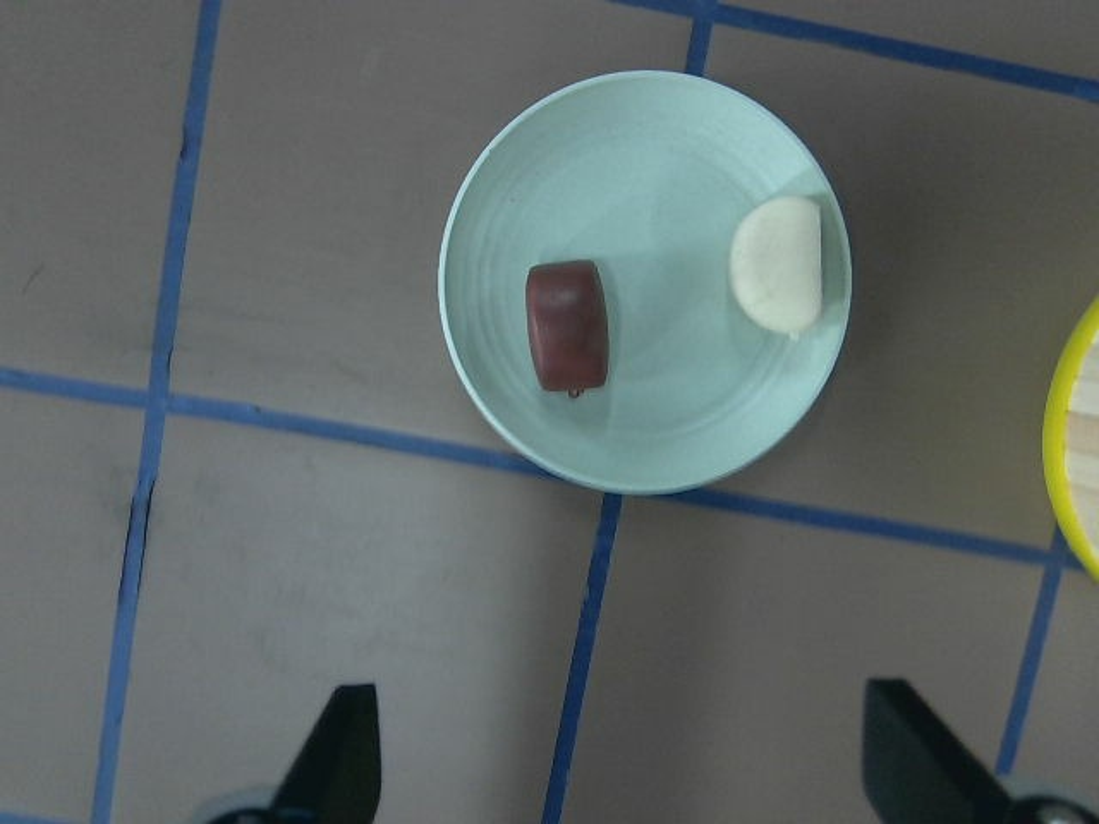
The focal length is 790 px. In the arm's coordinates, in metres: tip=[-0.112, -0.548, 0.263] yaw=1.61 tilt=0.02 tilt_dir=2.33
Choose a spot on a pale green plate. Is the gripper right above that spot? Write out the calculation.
Pale green plate: pixel (636, 170)
Where the gripper would land: (573, 483)
Offset right in the picture ≈ 0.034 m
Offset up in the picture ≈ 0.159 m
Picture right, in the arm's axes = (cos(yaw), sin(yaw)) = (cos(1.61), sin(1.61)) = (-0.039, 0.999)
Picture up, in the arm's axes = (-sin(yaw), cos(yaw)) = (-0.999, -0.039)
Move = offset right * picture right + offset up * picture up = 0.034 * (-0.039, 0.999) + 0.159 * (-0.999, -0.039) = (-0.160, 0.028) m
Target = tip + move = (-0.112, -0.548) + (-0.160, 0.028) = (-0.272, -0.520) m
Length of the move = sqrt((-0.160)^2 + 0.028^2) = 0.162 m
Lined up (within 0.02 m)? 0.162 >= 0.02, so no
